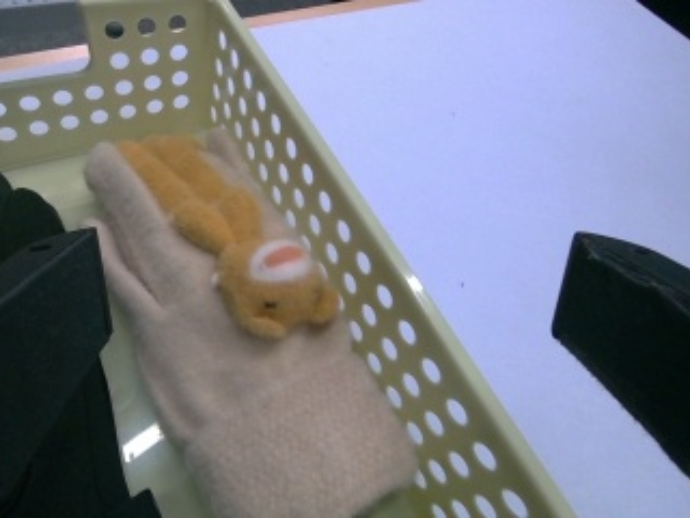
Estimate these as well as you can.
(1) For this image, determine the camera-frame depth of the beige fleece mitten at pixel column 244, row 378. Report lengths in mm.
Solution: 170 millimetres.
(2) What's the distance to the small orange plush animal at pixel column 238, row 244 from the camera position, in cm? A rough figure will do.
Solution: Around 18 centimetres.
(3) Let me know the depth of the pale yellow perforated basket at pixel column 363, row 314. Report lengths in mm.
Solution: Depth: 186 millimetres.
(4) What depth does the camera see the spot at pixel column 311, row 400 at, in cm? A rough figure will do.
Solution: The depth is 17 centimetres.
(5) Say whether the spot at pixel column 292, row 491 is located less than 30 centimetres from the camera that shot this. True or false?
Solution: True
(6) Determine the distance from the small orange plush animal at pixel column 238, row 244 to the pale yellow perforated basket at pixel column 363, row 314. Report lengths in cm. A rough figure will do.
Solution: They're about 6 centimetres apart.
